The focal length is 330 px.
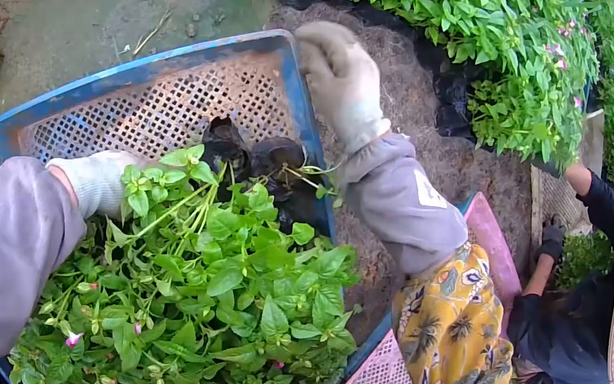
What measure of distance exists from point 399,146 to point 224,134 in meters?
0.199

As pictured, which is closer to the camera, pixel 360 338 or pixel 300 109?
pixel 300 109

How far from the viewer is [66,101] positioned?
1.032ft

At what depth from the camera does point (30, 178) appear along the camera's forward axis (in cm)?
17.8

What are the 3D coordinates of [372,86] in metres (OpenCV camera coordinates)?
(0.070, -0.105, 0.314)

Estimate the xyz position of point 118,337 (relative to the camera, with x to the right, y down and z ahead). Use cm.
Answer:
(-15.0, 12.3, 21.7)

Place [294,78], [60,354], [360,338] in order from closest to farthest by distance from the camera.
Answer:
[60,354] < [294,78] < [360,338]

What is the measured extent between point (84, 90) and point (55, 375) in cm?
32.2

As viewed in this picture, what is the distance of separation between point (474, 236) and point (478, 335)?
1.437 feet

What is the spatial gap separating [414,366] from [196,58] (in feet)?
1.292

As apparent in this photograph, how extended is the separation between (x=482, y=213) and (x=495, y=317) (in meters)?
0.361

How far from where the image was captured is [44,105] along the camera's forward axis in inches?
11.79

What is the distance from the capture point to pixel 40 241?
6.82 inches

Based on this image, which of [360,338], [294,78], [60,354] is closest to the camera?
[60,354]

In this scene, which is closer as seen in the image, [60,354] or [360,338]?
[60,354]

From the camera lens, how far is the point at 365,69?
30.3 centimetres

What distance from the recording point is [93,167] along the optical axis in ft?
0.776

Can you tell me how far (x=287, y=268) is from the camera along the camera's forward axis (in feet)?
0.836

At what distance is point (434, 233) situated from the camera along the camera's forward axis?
1.003 feet

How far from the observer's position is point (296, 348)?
0.288 meters

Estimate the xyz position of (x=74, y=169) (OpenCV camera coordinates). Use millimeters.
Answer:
(-188, -20, 217)

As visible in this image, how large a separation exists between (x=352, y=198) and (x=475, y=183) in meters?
0.405
